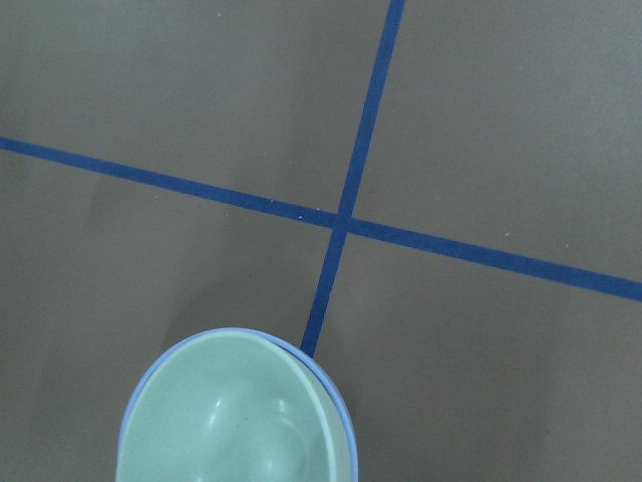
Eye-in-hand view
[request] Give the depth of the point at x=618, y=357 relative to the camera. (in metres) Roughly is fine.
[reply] 0.25 m.
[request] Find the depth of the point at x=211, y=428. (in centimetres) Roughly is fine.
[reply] 28 cm.
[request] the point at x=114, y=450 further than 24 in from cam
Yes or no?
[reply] No.
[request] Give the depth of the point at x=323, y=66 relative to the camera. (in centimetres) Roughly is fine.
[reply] 32 cm.
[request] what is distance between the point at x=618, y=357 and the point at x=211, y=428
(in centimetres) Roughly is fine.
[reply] 23 cm.
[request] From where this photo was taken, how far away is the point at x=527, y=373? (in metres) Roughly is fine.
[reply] 0.26 m.
